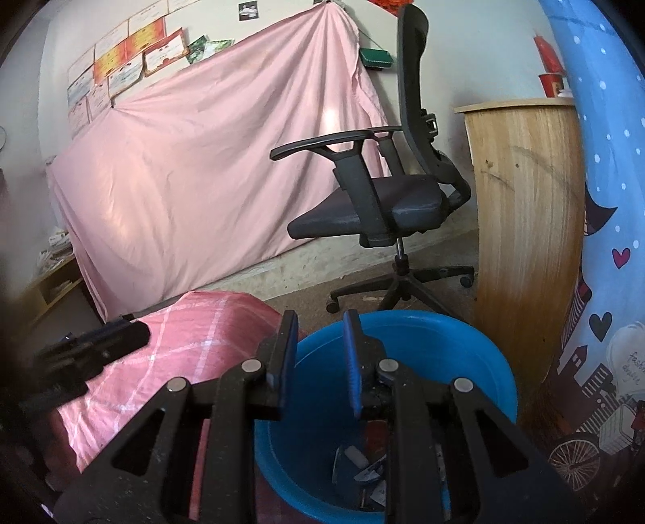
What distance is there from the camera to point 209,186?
1.05m

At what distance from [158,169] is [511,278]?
1433mm

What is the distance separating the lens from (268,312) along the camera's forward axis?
0.40m

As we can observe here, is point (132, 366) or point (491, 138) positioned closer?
point (132, 366)

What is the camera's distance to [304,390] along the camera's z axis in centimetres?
28.0

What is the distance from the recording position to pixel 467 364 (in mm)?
233

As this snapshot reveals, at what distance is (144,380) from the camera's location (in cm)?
22.6

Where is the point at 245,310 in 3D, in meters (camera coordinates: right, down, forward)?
(-0.109, 0.080, 0.354)

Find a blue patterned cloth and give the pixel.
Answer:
(605, 242)

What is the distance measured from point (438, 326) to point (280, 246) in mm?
987

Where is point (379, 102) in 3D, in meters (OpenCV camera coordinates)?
(0.273, -0.689, 0.929)

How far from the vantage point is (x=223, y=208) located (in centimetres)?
109.3

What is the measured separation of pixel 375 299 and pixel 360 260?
0.32 metres

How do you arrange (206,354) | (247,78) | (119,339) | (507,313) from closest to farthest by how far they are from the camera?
(119,339), (206,354), (507,313), (247,78)

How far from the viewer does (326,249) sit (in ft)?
4.17

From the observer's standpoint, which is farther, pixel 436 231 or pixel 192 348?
pixel 436 231

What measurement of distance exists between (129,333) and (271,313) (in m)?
0.30

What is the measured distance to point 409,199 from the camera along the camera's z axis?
583 millimetres
